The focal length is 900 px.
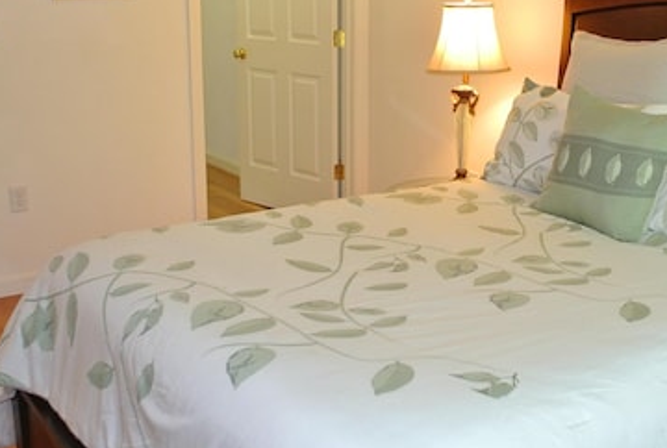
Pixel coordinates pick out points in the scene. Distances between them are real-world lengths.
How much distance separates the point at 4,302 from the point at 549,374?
9.78ft

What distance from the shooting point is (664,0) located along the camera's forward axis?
3118 millimetres

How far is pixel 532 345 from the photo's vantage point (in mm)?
1803

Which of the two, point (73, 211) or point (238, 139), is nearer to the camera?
point (73, 211)

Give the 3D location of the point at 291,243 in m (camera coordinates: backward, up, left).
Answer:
(-2.51, -0.05, 0.11)

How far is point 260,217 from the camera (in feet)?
9.08

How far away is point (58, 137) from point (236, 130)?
2.26 meters

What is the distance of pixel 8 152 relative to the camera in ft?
13.2

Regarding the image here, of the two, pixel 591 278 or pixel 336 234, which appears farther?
pixel 336 234

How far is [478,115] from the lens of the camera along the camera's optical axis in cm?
418

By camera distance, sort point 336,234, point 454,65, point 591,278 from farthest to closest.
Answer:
point 454,65, point 336,234, point 591,278

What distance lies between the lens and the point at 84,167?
4.21 m

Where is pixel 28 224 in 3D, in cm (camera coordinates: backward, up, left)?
(-413, 0, 132)

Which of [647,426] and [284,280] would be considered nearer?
[647,426]

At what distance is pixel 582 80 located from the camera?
10.3 ft

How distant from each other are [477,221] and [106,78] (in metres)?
2.15

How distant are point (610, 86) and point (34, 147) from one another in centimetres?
248

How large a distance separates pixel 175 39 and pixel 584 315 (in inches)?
114

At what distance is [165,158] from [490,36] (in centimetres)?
169

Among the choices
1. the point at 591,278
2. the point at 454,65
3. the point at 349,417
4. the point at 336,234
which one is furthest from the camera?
the point at 454,65

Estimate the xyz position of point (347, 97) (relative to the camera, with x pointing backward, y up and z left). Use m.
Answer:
(-4.86, 0.68, -0.08)

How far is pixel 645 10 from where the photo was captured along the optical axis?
10.5ft

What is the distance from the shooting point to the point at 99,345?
2.14 meters
